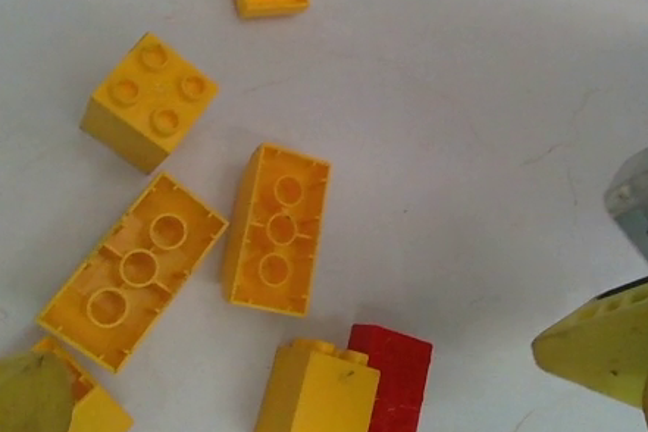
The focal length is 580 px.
After rotating the image 180 degrees, would the yellow lego at <147, 103> be shown lower than the yellow brick at <313, 419>?
Answer:
yes
When adding a border on one side to centre the yellow lego at <147, 103>, which side gets the border, right or left?
Answer:
left
If the image were displayed upside down on a monitor, which of the yellow lego at <147, 103> or the yellow brick at <313, 419> would a viewer see further down the screen?
Answer:
the yellow lego
Which half of a non-mirrored copy of this photo contains the yellow lego at <147, 103>, right or left?
Answer:
left
